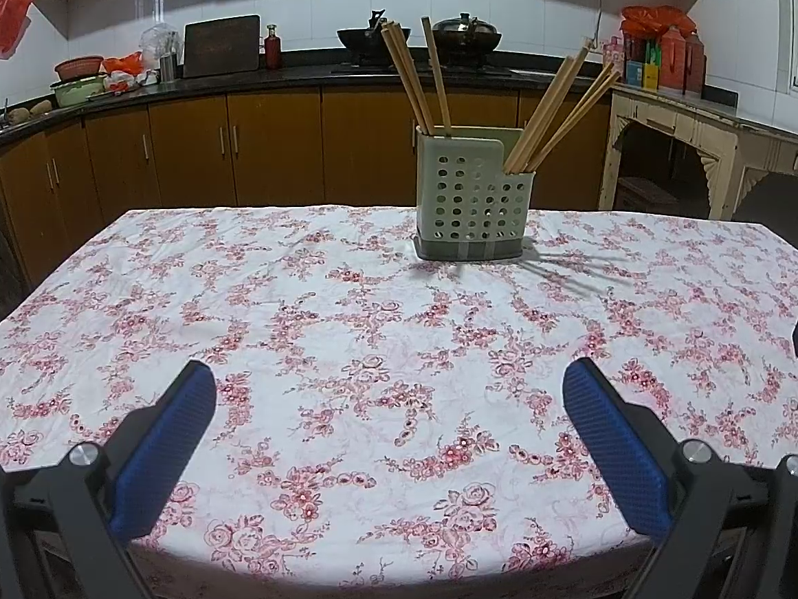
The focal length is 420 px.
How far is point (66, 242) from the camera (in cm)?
144.2
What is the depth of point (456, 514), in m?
0.210
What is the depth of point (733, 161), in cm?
79.9
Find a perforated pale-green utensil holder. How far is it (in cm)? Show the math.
Position in the image: (470, 210)
Edges: (417, 193), (529, 195)
Apparent size = √((529 - 417)² + (195 - 193)²) = 112 px
Actual size ≈ 12.9 cm
Distance from the camera = focal length × actual size / apparent size = 420 × 12.9 / 112 = 48.4 cm
